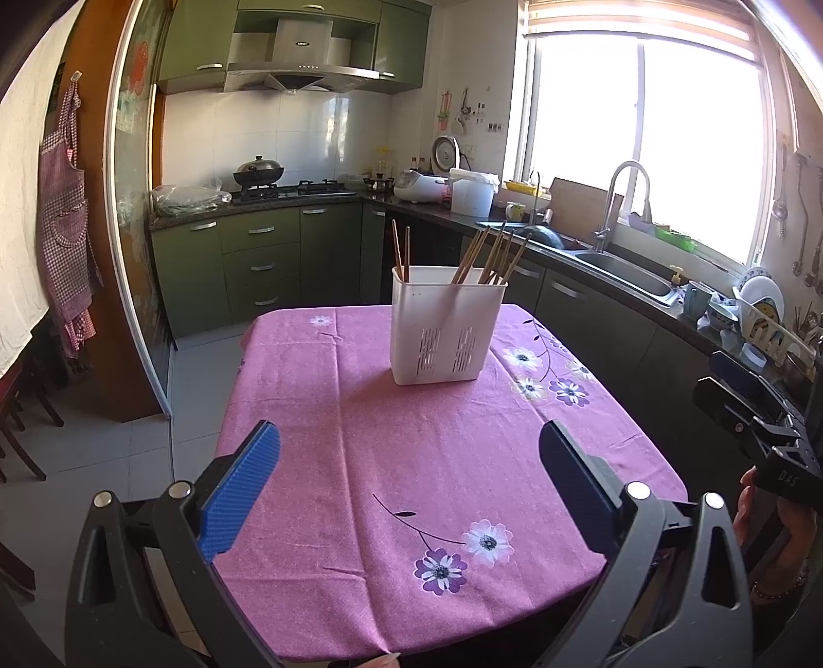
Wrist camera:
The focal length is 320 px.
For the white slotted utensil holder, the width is 14 cm.
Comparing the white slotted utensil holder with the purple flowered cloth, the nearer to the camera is the purple flowered cloth.
